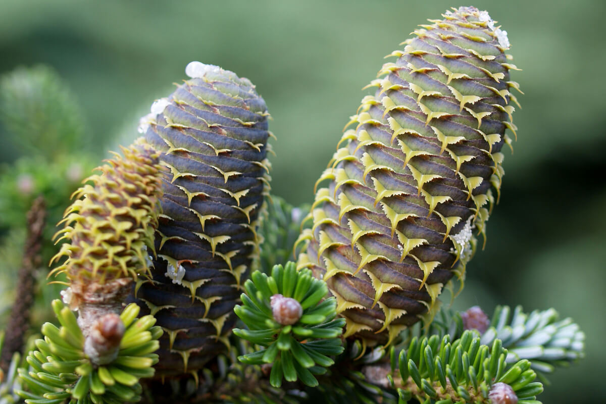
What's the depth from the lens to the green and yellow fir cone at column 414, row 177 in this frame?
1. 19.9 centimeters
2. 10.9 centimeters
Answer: 2
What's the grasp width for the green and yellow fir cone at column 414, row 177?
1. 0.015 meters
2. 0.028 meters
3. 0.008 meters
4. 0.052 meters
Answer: 2
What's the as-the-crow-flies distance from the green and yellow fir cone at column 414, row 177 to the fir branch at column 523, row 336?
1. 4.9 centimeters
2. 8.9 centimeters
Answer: 1
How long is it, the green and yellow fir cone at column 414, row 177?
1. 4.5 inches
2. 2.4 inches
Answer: 2
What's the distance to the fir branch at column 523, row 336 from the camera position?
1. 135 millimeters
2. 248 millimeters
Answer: 1
